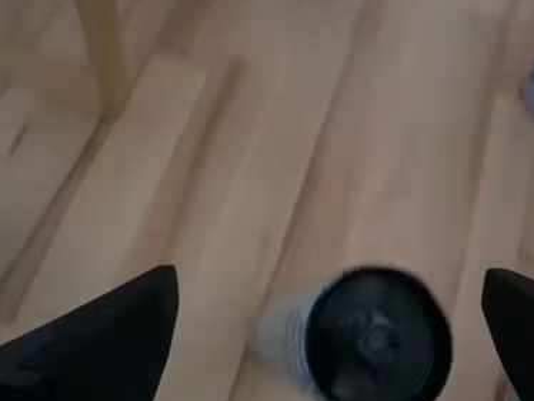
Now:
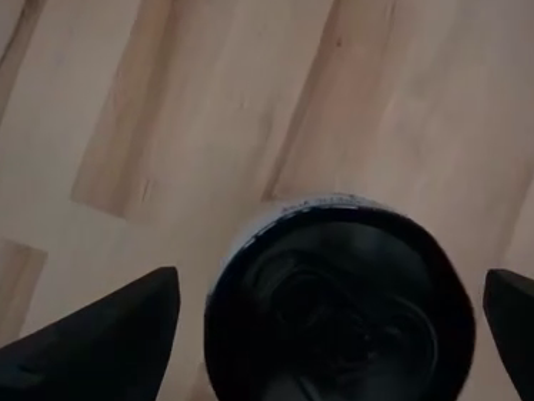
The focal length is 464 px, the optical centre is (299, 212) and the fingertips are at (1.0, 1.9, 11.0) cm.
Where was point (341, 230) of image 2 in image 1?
[368, 283]
